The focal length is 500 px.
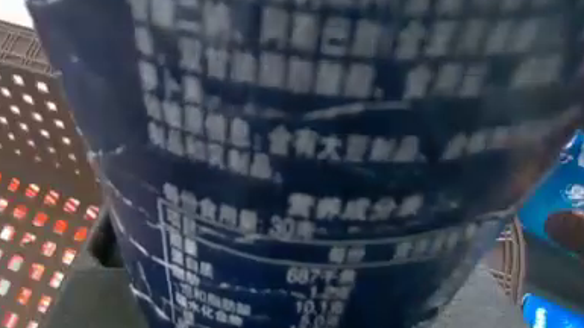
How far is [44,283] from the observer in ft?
0.702

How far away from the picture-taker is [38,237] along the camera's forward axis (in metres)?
0.221

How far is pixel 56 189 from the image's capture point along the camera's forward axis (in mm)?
232

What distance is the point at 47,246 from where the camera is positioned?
0.721 ft
